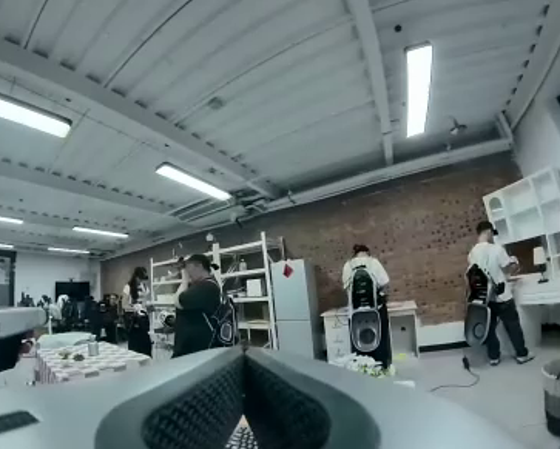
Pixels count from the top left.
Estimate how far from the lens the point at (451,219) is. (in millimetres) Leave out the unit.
3061
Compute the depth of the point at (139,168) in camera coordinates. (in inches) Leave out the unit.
112.3
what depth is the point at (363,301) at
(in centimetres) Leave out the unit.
253.1
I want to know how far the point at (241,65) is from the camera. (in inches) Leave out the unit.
67.0
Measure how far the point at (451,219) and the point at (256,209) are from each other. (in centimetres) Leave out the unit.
309.6
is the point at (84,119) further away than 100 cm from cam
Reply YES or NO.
YES
